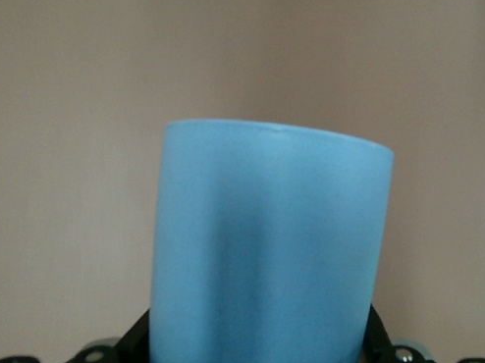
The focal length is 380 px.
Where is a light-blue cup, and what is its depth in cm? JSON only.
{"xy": [270, 216], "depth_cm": 9.2}
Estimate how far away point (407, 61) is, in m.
0.498
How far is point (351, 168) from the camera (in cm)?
9.7
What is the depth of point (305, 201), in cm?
9.3
